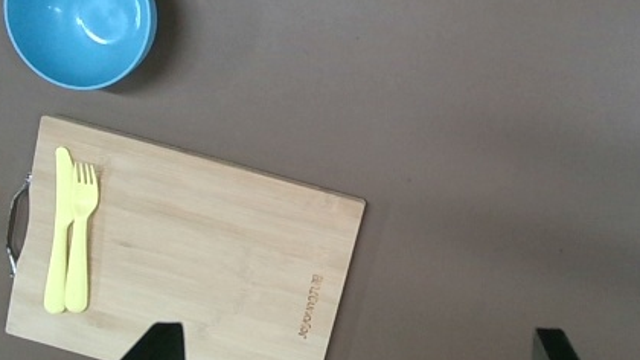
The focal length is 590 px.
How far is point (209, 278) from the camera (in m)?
0.593
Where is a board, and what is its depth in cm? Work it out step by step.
Pixel: (186, 281)
Edges: (27, 225), (338, 309)
Apparent size = sqrt((338 - 27)**2 + (309 - 225)**2) = 322 px
Actual size ~ 32.6 cm
Distance from the camera = focal length * actual size / apparent size = 590 * 32.6 / 322 = 59.7 cm
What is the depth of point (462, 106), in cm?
57.3
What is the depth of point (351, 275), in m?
0.600
